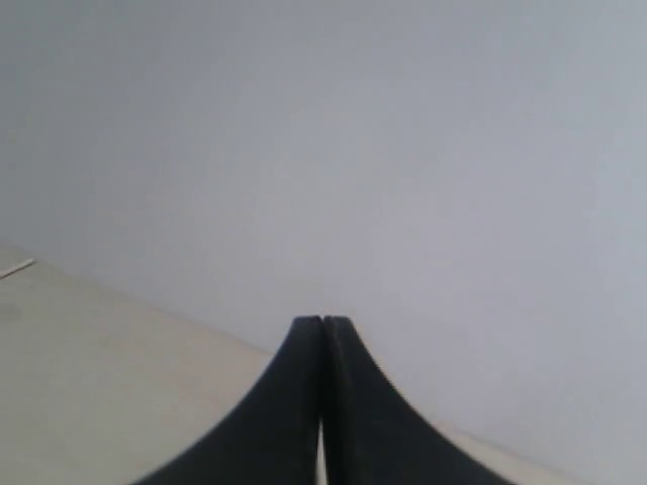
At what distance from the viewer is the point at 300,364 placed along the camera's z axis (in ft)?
0.299

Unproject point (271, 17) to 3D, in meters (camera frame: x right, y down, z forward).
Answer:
(-0.055, -0.222, 0.548)

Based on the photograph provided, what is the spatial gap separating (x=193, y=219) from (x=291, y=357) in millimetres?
559

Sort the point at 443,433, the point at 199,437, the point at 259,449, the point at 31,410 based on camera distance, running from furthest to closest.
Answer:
the point at 443,433
the point at 199,437
the point at 31,410
the point at 259,449

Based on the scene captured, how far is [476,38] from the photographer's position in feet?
1.733

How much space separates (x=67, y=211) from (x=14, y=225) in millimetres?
76

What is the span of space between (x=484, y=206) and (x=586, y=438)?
14.47 inches

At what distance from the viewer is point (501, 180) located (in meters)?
0.582

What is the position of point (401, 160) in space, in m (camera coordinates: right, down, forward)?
(0.094, -0.071, 0.585)

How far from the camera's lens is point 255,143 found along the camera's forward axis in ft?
1.949

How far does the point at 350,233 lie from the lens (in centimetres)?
62.2

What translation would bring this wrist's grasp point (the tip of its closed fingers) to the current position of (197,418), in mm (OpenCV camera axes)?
(-130, 175, 402)

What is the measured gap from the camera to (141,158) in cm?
60.8

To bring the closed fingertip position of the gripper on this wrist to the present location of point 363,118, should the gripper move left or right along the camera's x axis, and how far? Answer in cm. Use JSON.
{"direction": "right", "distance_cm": 4.7}

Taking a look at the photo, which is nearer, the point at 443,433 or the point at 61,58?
the point at 61,58

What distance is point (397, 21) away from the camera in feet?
1.748

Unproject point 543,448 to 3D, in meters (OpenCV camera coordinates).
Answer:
(0.309, 0.318, 0.700)

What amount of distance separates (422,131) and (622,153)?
221mm

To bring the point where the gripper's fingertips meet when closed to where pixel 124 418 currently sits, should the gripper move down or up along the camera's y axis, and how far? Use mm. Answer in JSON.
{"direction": "down", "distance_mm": 158}

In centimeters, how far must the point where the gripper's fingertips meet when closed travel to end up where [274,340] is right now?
58.0

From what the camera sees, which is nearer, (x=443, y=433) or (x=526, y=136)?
(x=526, y=136)

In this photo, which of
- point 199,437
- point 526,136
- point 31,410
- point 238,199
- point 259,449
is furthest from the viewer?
point 238,199

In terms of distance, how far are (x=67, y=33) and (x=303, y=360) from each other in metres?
0.597

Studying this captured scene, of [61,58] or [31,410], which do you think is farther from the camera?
[61,58]

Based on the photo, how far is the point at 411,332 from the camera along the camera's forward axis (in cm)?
66.3

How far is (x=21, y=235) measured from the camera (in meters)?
0.652

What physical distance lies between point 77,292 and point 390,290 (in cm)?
40.1
